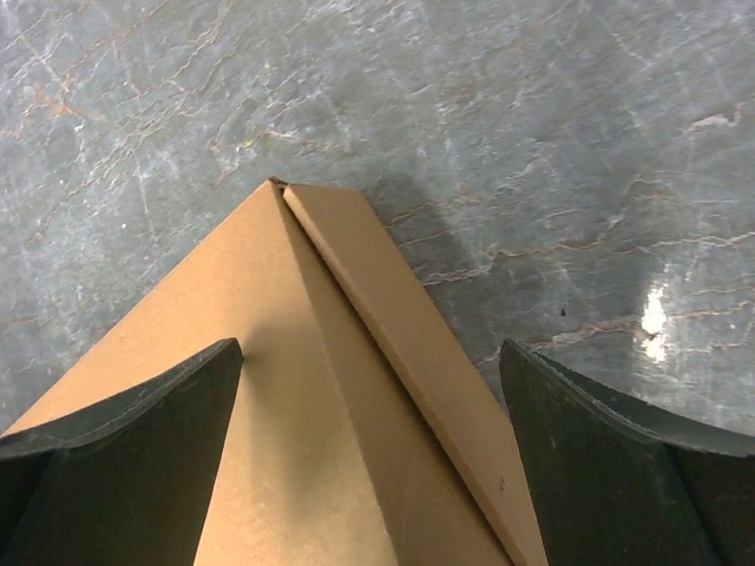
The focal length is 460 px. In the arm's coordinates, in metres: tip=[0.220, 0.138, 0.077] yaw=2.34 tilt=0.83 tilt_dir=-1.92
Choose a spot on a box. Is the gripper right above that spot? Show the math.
Box: at (295, 413)
Where the gripper would land: (369, 348)
Error right in the picture: about -0.015 m
Error up in the picture: about -0.016 m
Picture right, in the arm's axes = (cos(yaw), sin(yaw)) = (cos(2.34), sin(2.34)) = (-0.696, 0.718)
Picture up, in the arm's axes = (-sin(yaw), cos(yaw)) = (-0.718, -0.696)
Move = error right * picture right + error up * picture up = -0.015 * (-0.696, 0.718) + (-0.016) * (-0.718, -0.696) = (0.022, 0.000) m
Goal = tip + move = (0.220, 0.138) + (0.022, 0.000) = (0.242, 0.138) m
Length of the move = sqrt(0.022^2 + 0.000^2) = 0.022 m
Lined up (within 0.02 m)? 0.022 >= 0.02, so no
